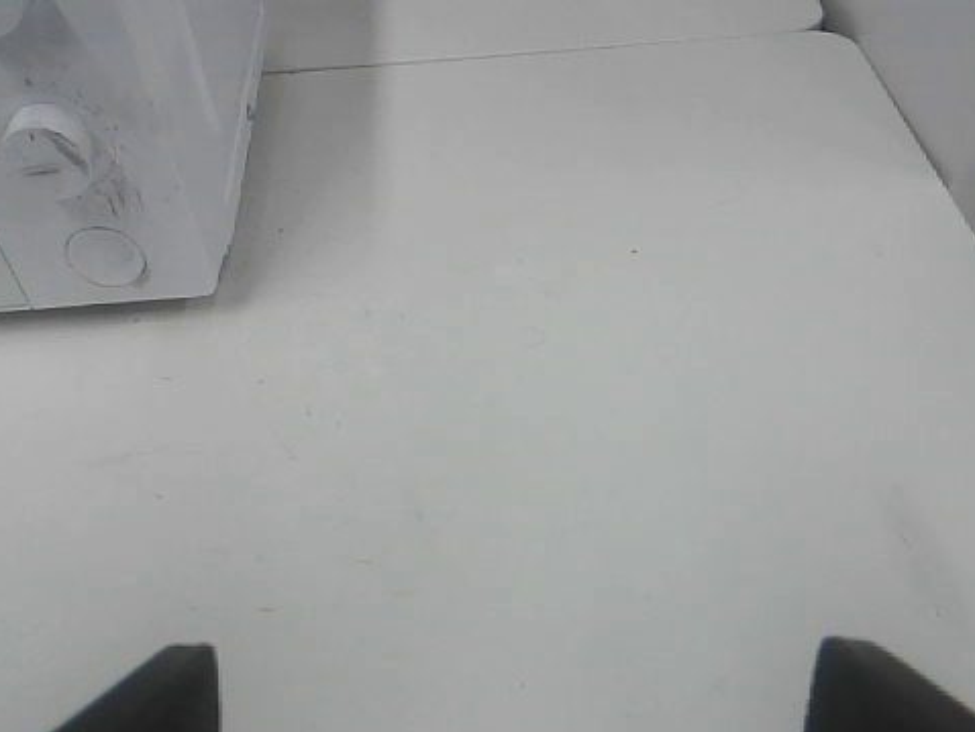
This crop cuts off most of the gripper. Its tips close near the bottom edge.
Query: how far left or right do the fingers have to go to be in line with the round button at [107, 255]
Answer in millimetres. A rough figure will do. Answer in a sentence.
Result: With respect to the gripper tips, the lateral displacement of the round button at [107, 255] is 187 mm left.
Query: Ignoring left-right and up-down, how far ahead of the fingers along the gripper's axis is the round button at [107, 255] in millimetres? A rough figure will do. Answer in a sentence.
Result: The fingertips would draw even with the round button at [107, 255] after a forward move of 397 mm.
